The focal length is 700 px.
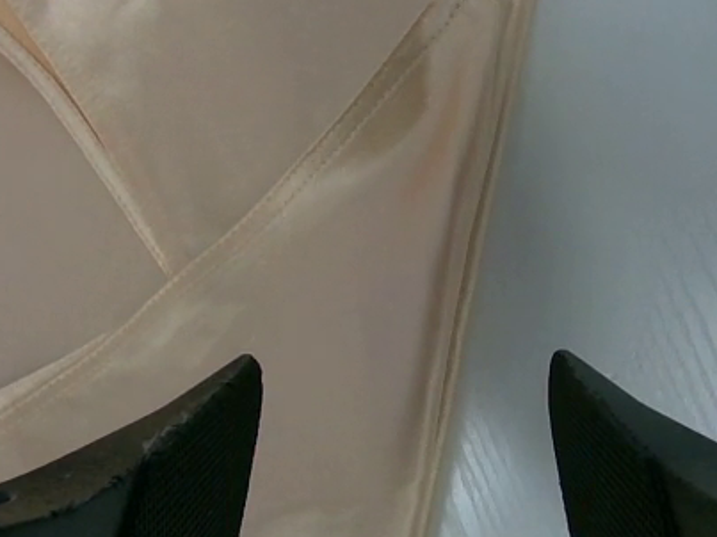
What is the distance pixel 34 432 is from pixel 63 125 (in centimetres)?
10.6

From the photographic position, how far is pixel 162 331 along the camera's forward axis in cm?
23.0

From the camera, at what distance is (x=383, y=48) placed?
0.662 feet

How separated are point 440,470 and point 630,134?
11.0 cm

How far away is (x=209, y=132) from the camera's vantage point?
0.726 ft

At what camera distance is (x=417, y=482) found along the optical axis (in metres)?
0.207

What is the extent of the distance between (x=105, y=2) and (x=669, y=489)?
0.219m

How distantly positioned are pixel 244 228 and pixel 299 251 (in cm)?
2.0

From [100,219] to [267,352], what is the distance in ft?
0.242

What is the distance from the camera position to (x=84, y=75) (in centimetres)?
23.2

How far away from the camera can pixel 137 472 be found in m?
0.087

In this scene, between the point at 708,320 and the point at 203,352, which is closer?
the point at 708,320

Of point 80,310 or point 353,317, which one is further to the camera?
point 80,310

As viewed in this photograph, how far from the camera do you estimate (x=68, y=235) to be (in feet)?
0.792

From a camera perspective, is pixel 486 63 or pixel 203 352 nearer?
pixel 486 63

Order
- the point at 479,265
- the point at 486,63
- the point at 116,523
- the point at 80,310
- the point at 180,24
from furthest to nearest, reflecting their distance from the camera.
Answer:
1. the point at 80,310
2. the point at 180,24
3. the point at 479,265
4. the point at 486,63
5. the point at 116,523

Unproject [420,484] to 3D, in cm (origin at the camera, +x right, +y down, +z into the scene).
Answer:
(1.9, 6.4, 20.6)

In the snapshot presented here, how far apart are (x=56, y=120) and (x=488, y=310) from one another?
157 millimetres

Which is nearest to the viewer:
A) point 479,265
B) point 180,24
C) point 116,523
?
point 116,523

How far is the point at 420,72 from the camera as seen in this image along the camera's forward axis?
0.188 metres

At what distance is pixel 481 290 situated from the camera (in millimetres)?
199

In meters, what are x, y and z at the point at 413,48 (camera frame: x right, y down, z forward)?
(0.015, -0.058, 0.185)

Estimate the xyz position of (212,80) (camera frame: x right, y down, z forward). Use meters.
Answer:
(-0.045, -0.058, 0.220)
